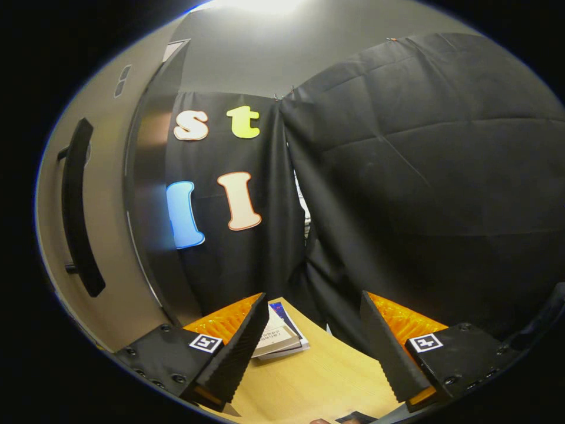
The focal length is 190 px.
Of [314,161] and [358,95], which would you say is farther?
[314,161]

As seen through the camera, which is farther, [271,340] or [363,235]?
[363,235]

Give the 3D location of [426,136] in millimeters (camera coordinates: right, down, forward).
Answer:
(401, -257, 377)

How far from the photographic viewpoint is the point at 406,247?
0.51 meters

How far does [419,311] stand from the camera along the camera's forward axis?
0.46 meters

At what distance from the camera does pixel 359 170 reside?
62.4 centimetres

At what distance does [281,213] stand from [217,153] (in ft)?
1.63

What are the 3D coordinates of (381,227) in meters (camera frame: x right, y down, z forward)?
(0.351, 0.063, 0.599)

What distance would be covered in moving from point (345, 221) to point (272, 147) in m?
0.65

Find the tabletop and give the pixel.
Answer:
[313,377]

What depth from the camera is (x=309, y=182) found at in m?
0.94

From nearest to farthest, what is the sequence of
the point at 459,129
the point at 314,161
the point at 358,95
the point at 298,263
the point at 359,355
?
the point at 459,129 → the point at 359,355 → the point at 358,95 → the point at 314,161 → the point at 298,263

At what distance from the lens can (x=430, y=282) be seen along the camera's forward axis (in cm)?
43.3

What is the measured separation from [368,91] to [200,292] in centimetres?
117.2

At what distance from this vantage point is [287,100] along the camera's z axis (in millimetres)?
1025

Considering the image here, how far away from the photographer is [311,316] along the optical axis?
100.4cm

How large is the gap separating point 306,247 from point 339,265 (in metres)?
0.27

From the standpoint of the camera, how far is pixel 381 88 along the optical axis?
1.526 feet
